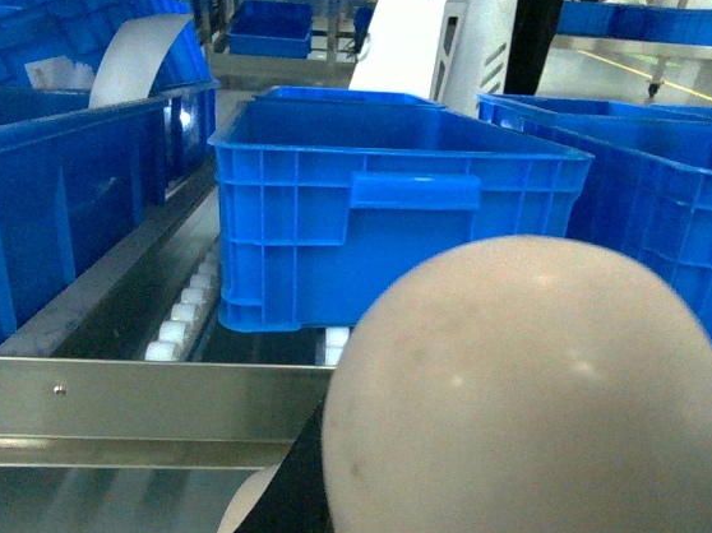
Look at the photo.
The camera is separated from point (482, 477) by 6 centimetres.
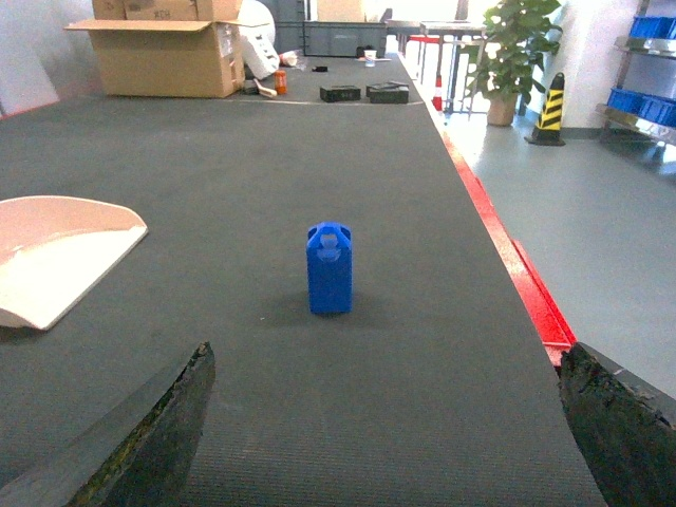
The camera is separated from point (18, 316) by 41 centimetres.
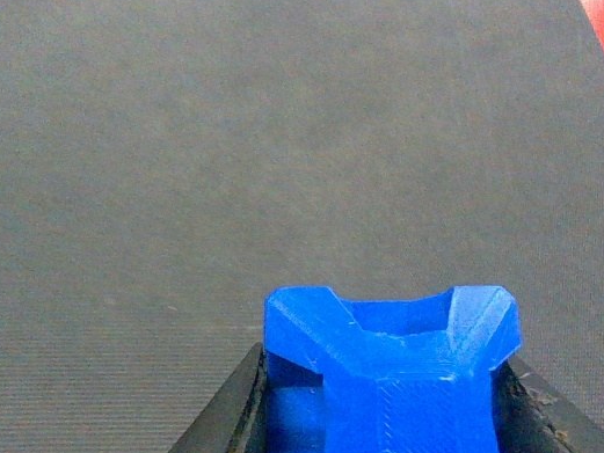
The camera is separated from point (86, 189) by 34 centimetres.
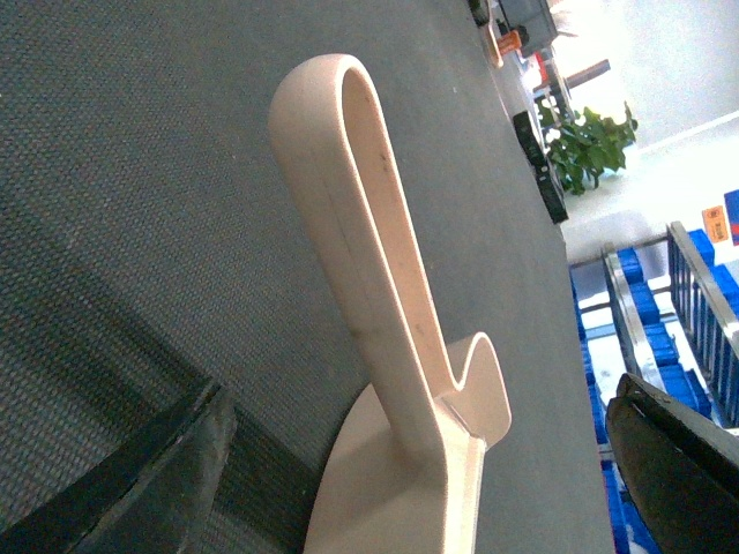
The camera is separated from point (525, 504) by 40 centimetres.
